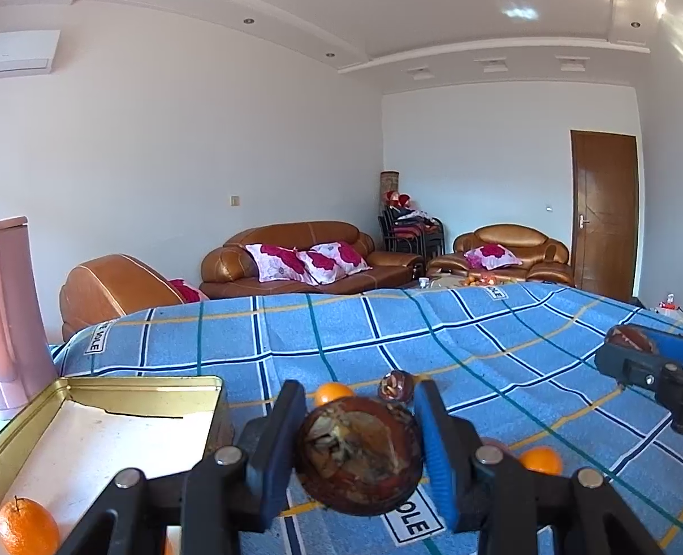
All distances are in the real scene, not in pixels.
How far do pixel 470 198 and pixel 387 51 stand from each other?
2131 millimetres

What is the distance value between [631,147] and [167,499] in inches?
189.51

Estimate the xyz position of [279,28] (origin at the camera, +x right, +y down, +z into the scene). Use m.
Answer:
(-0.625, -2.426, 2.679)

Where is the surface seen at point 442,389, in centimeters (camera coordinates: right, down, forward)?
(10.8, 12.0, 34.7)

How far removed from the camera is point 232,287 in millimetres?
2441

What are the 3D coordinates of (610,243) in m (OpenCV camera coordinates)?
(3.251, -0.484, 3.267)

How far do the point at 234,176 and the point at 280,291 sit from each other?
130.2cm

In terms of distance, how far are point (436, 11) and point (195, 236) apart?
9.770 feet

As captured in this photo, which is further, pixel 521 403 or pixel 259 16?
pixel 259 16

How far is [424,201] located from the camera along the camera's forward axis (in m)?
4.514

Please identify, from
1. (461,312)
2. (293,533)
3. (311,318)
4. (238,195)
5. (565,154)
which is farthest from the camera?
(565,154)

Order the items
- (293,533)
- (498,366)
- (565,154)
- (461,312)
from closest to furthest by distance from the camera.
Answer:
(293,533) → (498,366) → (461,312) → (565,154)

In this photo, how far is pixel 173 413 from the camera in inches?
11.19

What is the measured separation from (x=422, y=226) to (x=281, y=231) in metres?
1.773

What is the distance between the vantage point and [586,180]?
10.889 ft

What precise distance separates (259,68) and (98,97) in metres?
1.650

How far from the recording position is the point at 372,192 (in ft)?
15.097

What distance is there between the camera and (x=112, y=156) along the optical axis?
199.9 centimetres

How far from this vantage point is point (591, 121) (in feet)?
10.191

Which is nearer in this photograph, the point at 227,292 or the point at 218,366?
the point at 218,366

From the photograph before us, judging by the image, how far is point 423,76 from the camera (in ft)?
12.612

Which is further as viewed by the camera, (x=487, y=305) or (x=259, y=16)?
(x=259, y=16)

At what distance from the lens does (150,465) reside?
0.217 meters
